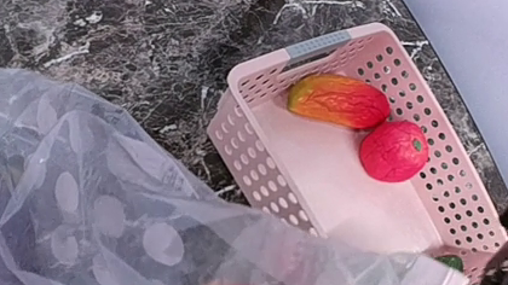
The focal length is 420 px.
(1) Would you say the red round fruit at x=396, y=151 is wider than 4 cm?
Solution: yes
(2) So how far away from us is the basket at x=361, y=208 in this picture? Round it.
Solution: The camera's distance to the basket at x=361, y=208 comes out to 42 cm.
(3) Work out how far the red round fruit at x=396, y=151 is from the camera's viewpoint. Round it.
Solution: Relative to the camera, the red round fruit at x=396, y=151 sits at a depth of 39 cm.
